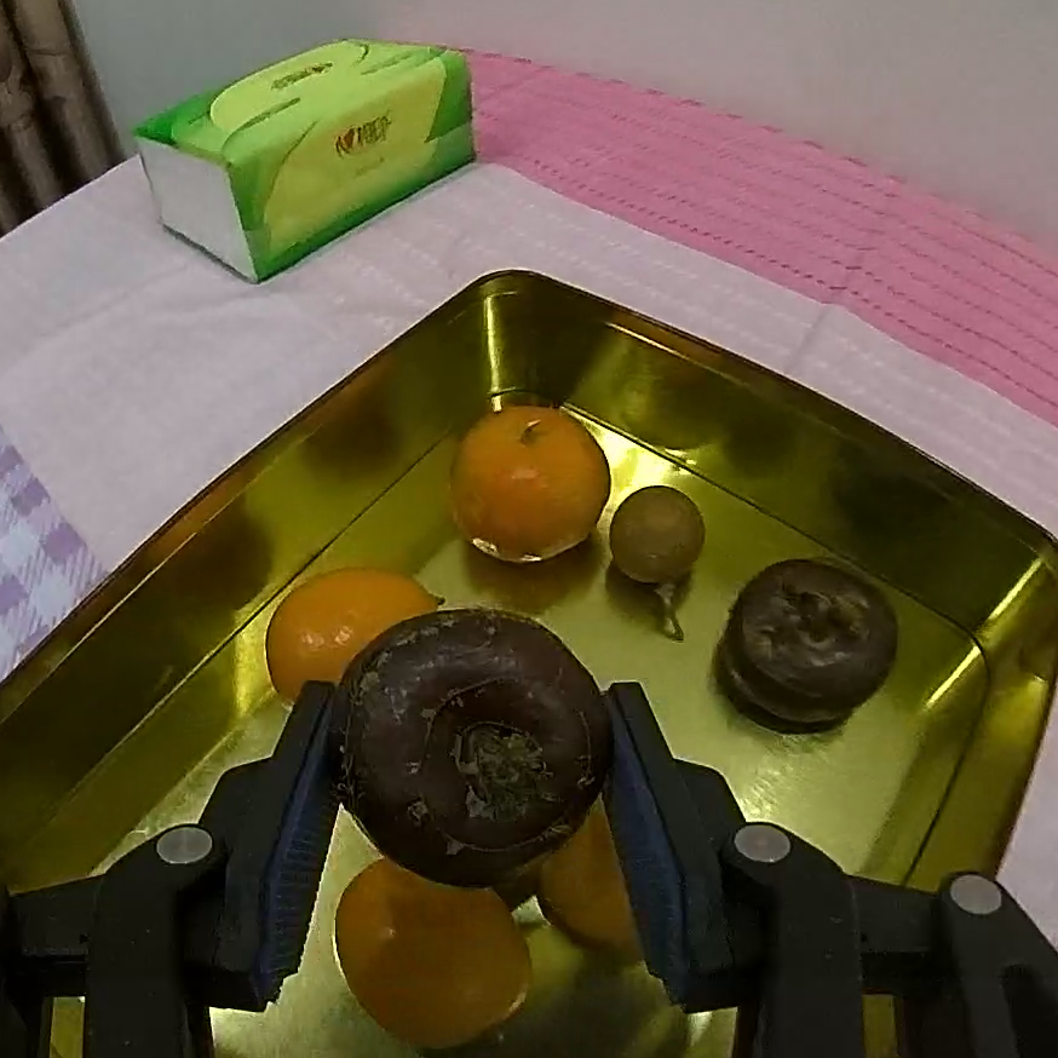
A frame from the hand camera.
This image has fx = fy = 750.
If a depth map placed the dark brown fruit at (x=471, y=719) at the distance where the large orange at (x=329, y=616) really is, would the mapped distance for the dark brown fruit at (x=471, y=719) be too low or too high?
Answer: too high
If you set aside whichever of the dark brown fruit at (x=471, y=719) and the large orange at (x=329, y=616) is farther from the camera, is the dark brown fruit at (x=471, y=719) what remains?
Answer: yes
